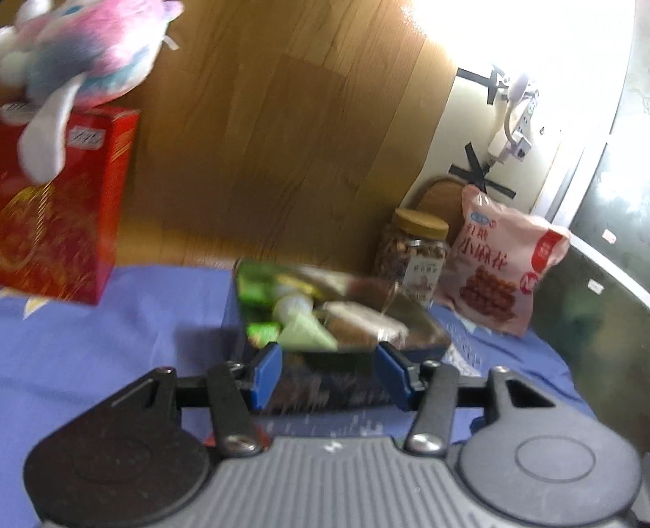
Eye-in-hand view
Which has the lower depth value, the point at [373, 304] or the point at [585, 160]?
=> The point at [373, 304].
Which has the lower depth value, the point at [519, 76] or the point at [141, 38]?
=> The point at [141, 38].
Which has the lower depth value, the point at [266, 17] or the point at [526, 198]?
=> The point at [266, 17].
